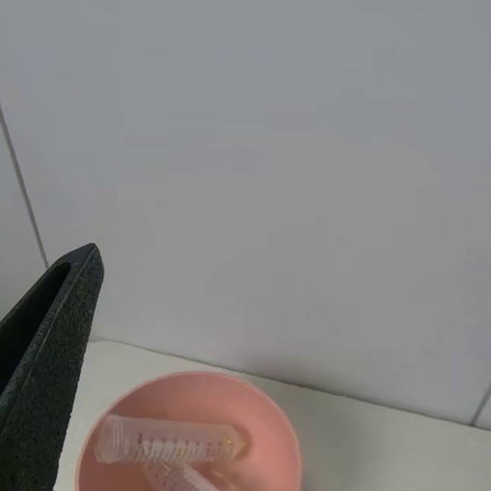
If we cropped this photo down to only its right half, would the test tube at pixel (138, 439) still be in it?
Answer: no
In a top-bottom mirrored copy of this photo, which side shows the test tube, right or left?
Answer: left
